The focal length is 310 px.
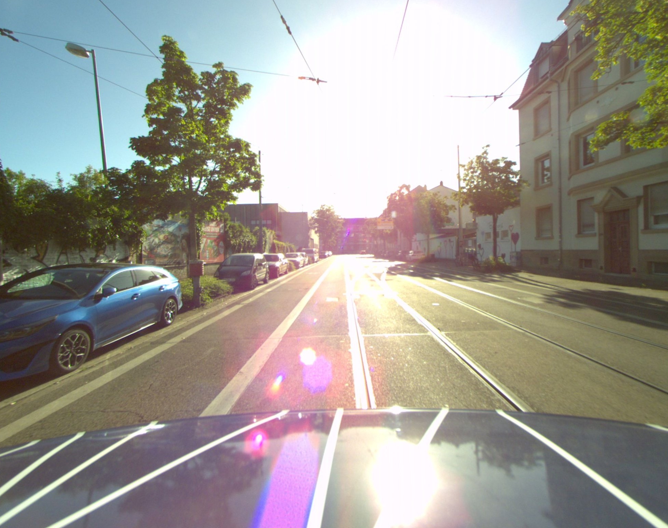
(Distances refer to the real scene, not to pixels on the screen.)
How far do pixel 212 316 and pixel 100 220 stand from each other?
4.88m

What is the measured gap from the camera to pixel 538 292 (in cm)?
1185

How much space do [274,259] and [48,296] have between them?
52.6ft

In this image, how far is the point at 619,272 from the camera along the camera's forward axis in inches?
530

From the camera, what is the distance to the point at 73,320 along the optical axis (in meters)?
4.58

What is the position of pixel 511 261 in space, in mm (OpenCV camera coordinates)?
(12741, -169, 21922)

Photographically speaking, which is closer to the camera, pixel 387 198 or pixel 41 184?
pixel 41 184

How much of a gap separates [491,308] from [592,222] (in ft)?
35.1

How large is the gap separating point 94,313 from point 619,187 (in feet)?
59.2

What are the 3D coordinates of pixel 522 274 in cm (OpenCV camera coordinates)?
(1111, 62, 1801)

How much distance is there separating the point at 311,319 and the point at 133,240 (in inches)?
310

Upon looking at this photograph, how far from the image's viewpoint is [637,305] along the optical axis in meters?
9.07

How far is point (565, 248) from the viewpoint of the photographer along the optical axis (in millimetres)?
16756

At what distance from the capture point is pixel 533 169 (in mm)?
19299

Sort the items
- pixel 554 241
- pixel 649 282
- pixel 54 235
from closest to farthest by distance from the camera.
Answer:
1. pixel 54 235
2. pixel 649 282
3. pixel 554 241

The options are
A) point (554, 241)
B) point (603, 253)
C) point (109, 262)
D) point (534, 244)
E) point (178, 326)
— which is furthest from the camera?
point (534, 244)

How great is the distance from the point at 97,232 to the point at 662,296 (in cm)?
1809

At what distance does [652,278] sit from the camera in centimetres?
1178

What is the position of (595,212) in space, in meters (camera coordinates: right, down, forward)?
(12.15, -2.38, 14.00)

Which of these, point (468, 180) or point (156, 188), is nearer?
point (156, 188)

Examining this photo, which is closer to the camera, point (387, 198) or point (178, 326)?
point (178, 326)

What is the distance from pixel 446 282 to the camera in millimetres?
15162

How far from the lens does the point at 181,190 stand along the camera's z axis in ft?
32.0
